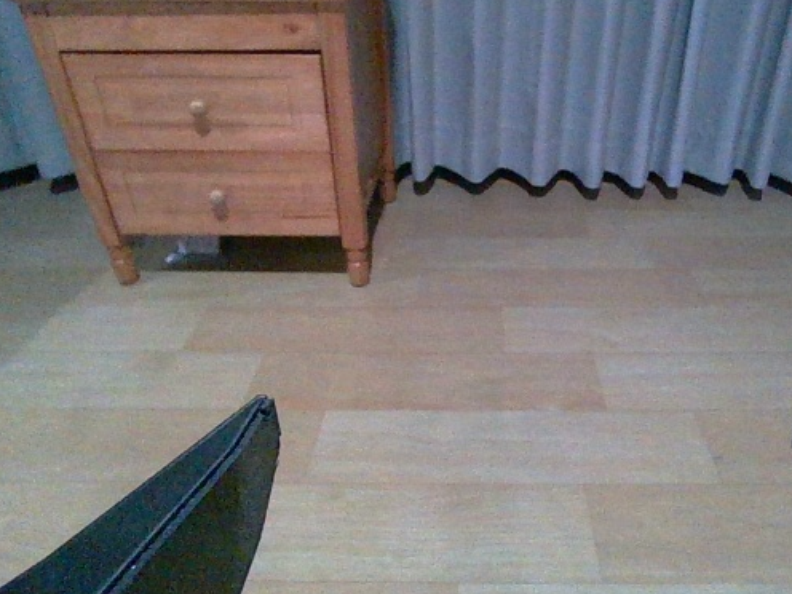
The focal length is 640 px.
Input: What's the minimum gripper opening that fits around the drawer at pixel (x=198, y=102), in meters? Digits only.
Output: 0.138
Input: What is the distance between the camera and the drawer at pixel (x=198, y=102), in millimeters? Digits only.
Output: 926
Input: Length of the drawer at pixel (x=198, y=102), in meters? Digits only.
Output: 0.364
